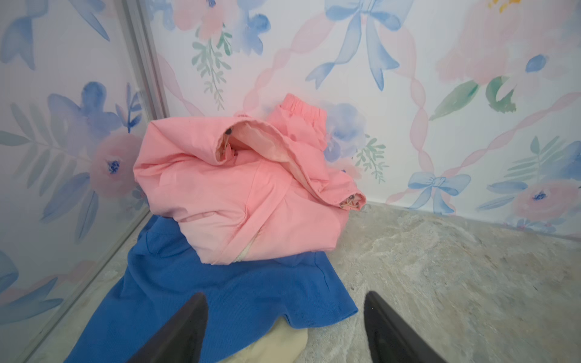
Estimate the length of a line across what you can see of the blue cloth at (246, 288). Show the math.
Actual size ~ 36.2 cm
Edges: (111, 289), (344, 288)
Apparent size = sqrt((344 - 111)**2 + (289 - 288)**2) = 233 px
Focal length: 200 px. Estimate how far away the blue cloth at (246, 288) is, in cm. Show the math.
Distance from the camera = focal length * actual size / apparent size = 200 * 36.2 / 233 = 31.1 cm
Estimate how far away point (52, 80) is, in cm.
27.0
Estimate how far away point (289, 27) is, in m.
0.374
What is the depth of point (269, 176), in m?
0.322
